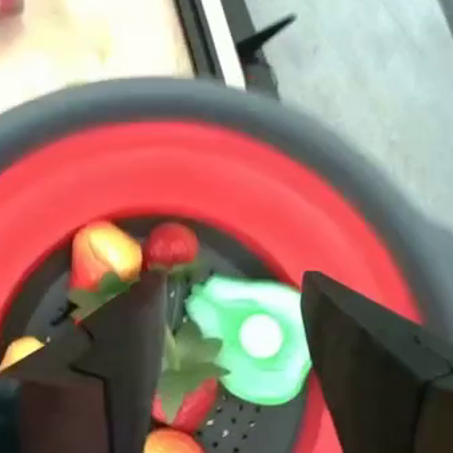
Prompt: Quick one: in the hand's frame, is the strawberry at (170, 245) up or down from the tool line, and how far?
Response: 24 mm down

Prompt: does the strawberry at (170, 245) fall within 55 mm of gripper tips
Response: No

